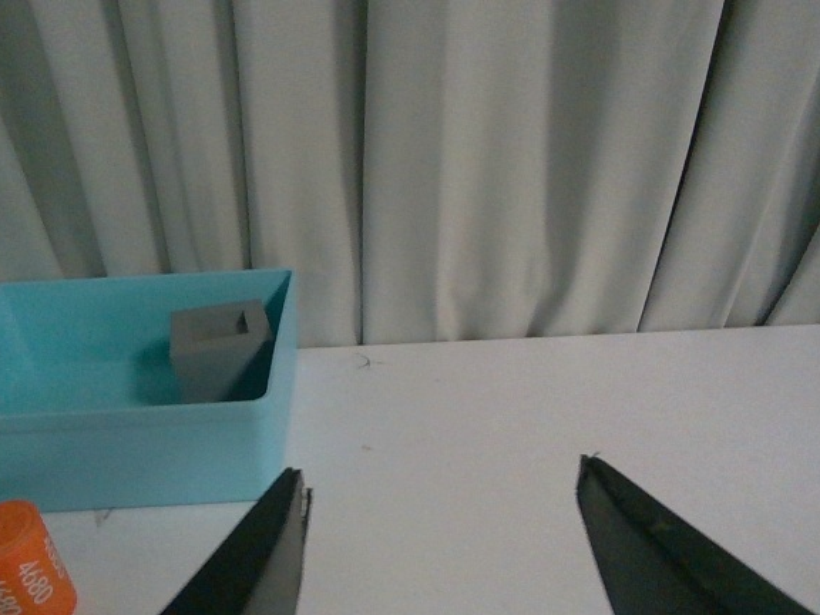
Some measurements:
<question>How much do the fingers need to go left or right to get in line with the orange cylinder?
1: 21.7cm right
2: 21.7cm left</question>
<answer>2</answer>
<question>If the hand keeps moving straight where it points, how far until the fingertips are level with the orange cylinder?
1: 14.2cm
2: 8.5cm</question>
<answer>1</answer>
